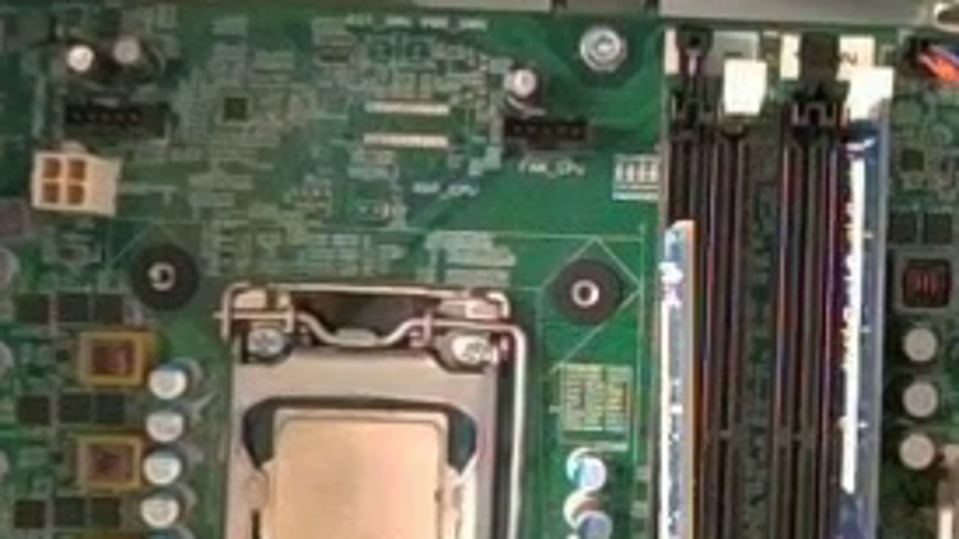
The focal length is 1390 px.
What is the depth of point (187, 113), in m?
0.25
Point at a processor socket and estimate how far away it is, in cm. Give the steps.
Location: (372, 397)
Edges: (230, 491), (517, 494)
Size in pixels = sqrt((517 - 230)^2 + (494 - 491)^2) = 287 px
Real size ≈ 5.0 cm
Distance = focal length * real size / size in pixels = 1390 * 5.0 / 287 = 24.2 cm
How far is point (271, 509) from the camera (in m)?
0.24
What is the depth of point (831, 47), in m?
0.23
